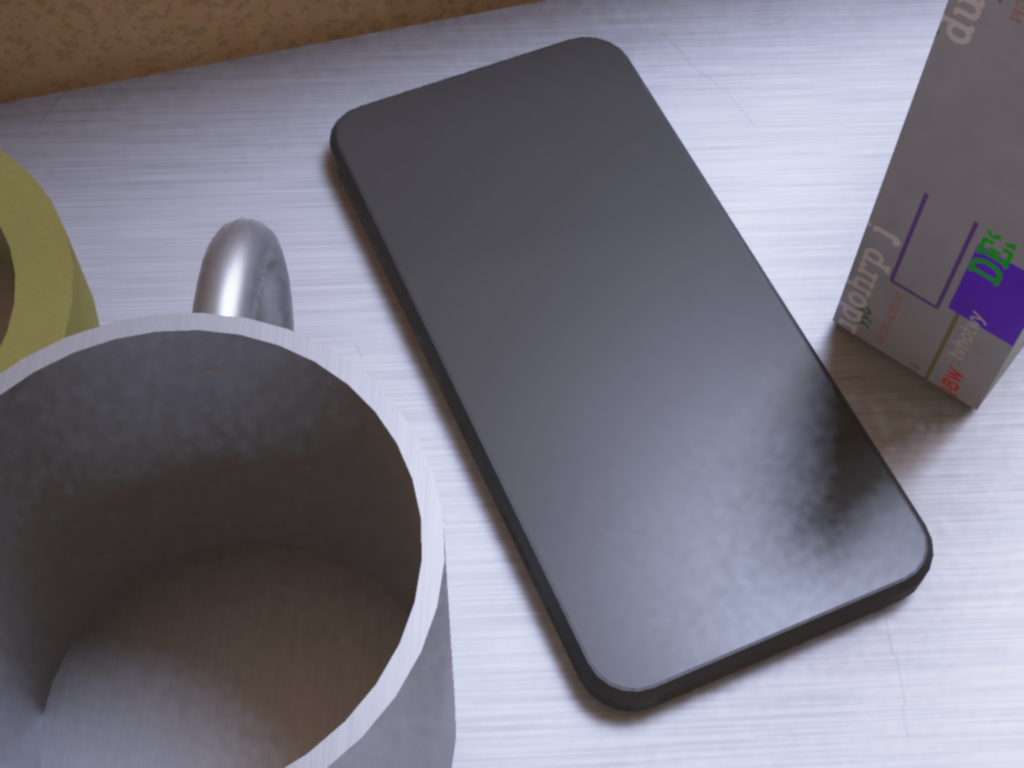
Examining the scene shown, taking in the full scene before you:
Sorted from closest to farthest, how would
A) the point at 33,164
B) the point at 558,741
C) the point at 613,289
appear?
the point at 558,741 < the point at 613,289 < the point at 33,164

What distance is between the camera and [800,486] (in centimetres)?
28.3

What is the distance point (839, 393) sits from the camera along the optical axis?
0.294 meters

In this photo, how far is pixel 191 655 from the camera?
268mm

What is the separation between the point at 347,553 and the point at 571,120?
115mm

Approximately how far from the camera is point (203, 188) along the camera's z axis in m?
0.328

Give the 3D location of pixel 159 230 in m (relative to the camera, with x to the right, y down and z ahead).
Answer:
(-0.077, -0.034, 0.322)

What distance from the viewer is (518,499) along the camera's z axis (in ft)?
0.920

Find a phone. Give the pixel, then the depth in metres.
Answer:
(624, 374), 0.295 metres

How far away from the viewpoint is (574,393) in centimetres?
29.3

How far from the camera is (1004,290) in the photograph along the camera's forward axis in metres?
0.270

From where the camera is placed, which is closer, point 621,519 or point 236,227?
point 236,227

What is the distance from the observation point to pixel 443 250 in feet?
1.017

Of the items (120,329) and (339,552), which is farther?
(339,552)

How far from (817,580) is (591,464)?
0.156ft

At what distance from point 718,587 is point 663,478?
0.079ft

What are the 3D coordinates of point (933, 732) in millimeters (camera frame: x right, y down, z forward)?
(76, 63, 267)

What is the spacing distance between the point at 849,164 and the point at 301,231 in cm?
12.4
